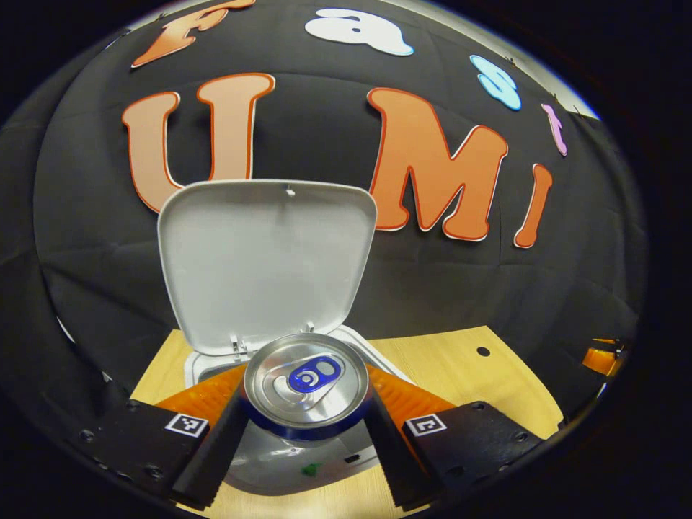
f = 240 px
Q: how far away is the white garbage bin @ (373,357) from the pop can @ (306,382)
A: 19.1 centimeters
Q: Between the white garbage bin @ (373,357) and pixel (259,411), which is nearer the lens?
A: pixel (259,411)
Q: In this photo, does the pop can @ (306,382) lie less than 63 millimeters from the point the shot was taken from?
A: no
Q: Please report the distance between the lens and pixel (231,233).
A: 16.3 centimeters
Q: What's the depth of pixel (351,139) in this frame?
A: 34.0 centimeters
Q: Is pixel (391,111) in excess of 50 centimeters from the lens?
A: no
